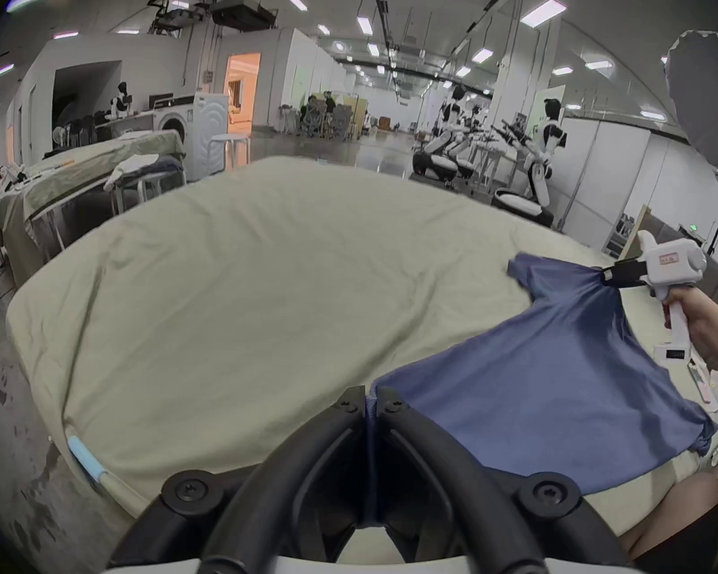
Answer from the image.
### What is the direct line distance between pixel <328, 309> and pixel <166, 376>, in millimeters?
189

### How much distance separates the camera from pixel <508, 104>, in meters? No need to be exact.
4.14

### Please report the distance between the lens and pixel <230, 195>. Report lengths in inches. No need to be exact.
22

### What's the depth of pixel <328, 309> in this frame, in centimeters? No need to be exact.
29

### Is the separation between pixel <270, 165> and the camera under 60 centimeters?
No

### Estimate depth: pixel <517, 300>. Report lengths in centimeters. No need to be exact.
38

